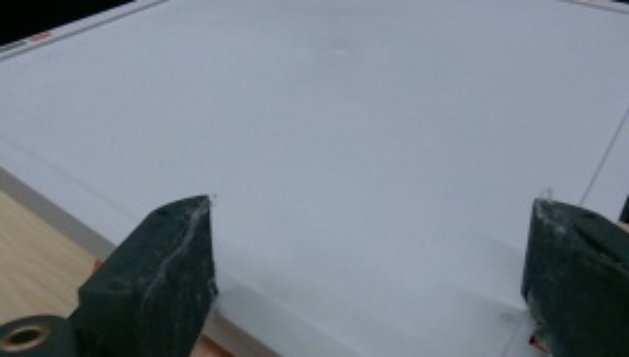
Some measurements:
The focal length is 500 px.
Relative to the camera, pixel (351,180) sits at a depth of 13.8 cm.
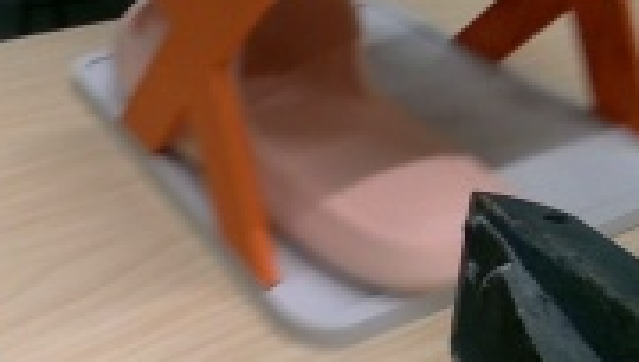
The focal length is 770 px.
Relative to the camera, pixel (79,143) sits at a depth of 40.4 cm.
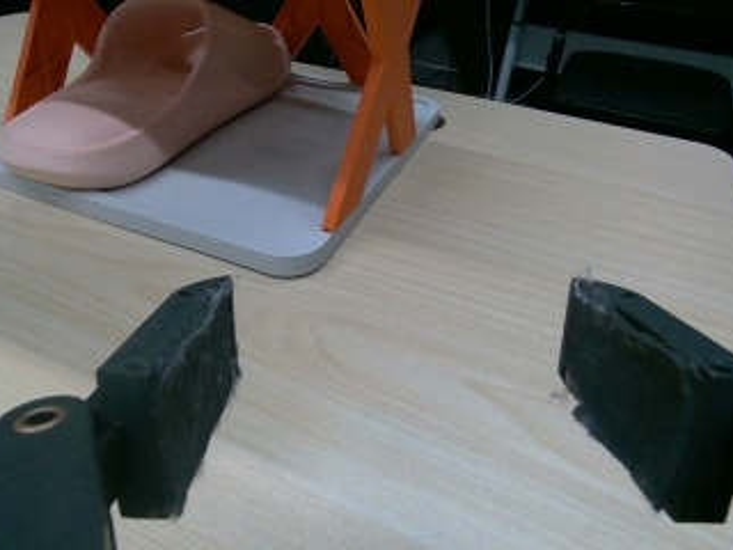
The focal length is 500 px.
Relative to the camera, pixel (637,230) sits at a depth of 31.1 cm.
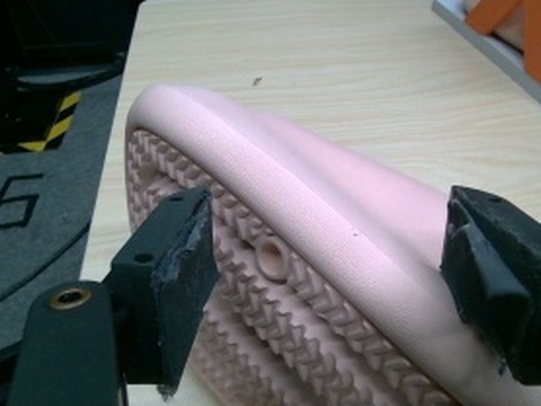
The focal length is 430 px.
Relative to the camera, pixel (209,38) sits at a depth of 42.1 cm.
